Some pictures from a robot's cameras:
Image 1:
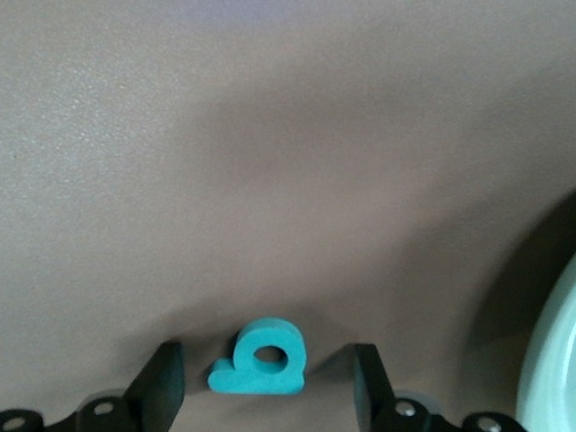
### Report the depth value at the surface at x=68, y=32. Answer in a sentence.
I'd say 131 mm.

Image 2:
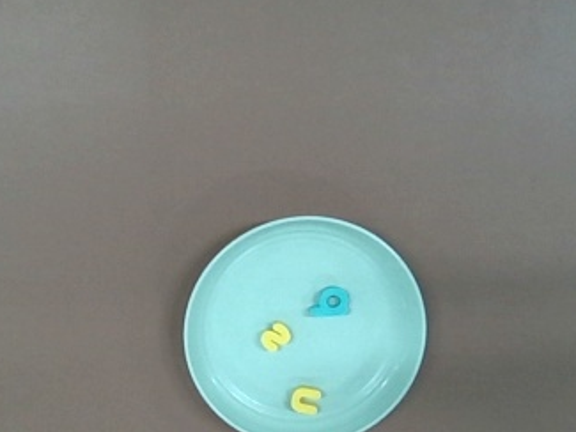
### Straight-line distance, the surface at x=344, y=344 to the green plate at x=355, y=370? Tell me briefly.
About 26 mm, straight-line.

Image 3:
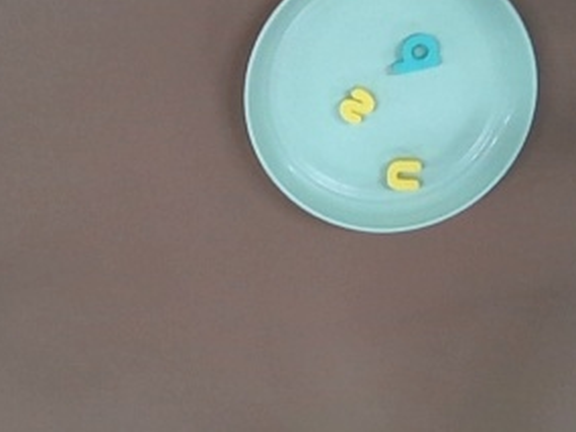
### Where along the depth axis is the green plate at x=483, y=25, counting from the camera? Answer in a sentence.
The camera is 525 mm from the green plate at x=483, y=25.

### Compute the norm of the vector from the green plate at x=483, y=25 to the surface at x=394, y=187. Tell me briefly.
~130 mm

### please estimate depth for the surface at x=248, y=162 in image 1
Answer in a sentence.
It's 141 mm away.

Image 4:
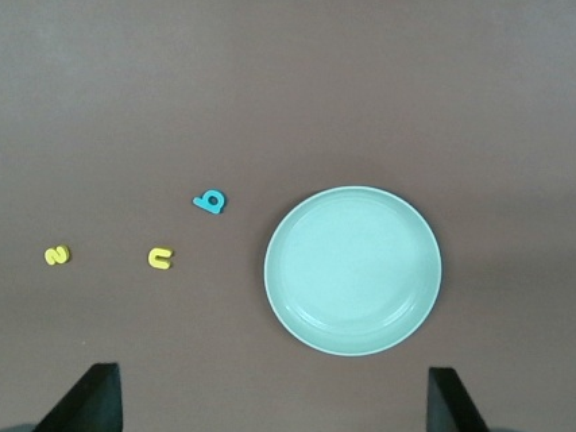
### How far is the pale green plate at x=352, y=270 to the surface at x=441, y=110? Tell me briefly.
Around 208 mm.

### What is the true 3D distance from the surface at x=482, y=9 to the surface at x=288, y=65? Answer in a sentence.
It comes to 217 mm.

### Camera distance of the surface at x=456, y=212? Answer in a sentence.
Its depth is about 589 mm.

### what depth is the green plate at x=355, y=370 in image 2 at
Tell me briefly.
Looks like 589 mm.

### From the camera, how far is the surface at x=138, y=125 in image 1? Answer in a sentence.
It's roughly 137 mm from the lens.

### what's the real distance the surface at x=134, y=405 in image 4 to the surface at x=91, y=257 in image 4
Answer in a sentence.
I'd say 193 mm.

